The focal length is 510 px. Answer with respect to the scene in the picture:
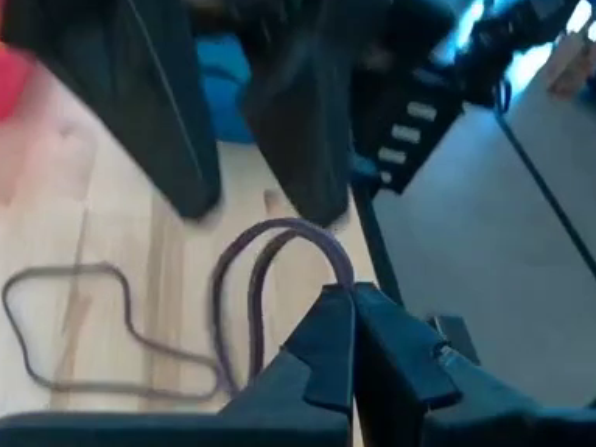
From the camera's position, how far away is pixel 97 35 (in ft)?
0.428

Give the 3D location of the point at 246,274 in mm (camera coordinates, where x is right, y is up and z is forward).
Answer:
(-38, -38, 377)

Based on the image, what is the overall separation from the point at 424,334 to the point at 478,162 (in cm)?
244.6

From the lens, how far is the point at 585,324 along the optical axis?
181.5 cm

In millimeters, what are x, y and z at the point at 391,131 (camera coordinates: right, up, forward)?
(133, 131, 720)

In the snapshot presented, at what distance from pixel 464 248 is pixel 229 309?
1656 mm

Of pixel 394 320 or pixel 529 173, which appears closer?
pixel 394 320

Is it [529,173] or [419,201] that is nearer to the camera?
[419,201]

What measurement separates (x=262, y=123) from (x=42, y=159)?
282 mm

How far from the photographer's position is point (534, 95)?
3.239 metres

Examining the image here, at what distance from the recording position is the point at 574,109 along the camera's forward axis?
331.8 centimetres

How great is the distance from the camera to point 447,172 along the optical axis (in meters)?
2.197

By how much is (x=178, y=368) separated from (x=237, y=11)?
22.2cm

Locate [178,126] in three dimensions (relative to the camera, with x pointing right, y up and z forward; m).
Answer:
(-0.026, 0.021, 0.108)

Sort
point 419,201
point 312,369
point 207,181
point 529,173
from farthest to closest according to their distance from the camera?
1. point 529,173
2. point 419,201
3. point 207,181
4. point 312,369

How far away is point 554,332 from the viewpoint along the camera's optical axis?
1.719 metres

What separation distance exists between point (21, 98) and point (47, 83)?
33 millimetres

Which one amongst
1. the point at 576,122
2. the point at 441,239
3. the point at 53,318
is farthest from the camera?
the point at 576,122

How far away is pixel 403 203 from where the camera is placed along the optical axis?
1.926 meters

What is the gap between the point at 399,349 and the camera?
2.93 inches

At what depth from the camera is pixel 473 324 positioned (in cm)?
161.0

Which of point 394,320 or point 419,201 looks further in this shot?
point 419,201

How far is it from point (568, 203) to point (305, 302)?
2.399 m
